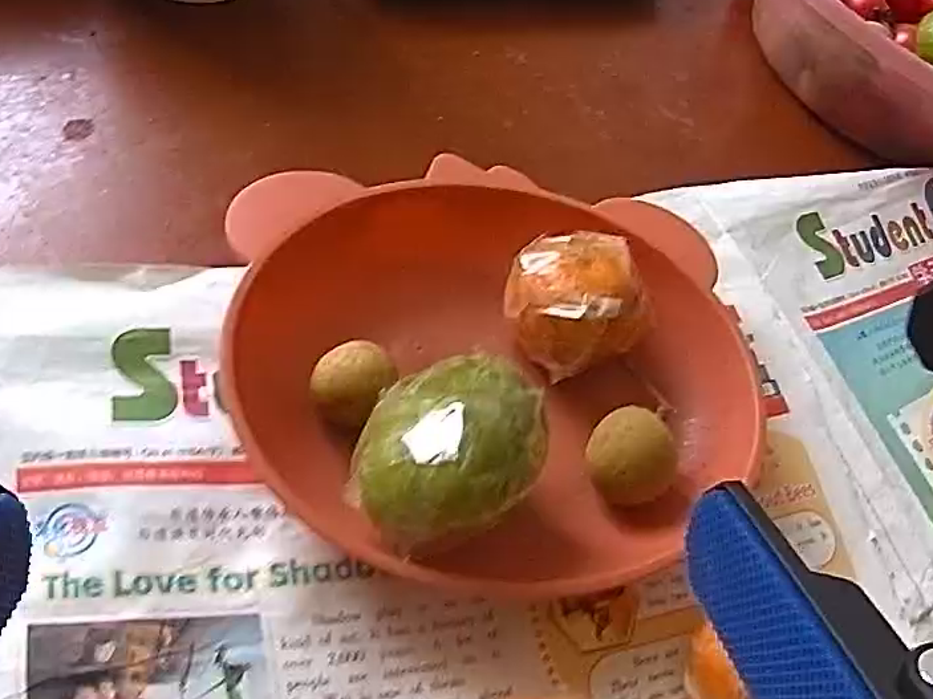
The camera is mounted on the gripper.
Prompt: Width across the green fruit seen at (454, 446), please. [centimeters] Format: JSON
Response: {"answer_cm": 5.0}

Prompt: How far is the plate seen at (321, 243) from me, looking through this camera in centimeters? Format: JSON
Response: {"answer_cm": 24.5}

Prompt: From the camera, how far is the green fruit seen at (454, 446) in centimeters? Format: JSON
Response: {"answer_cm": 17.6}

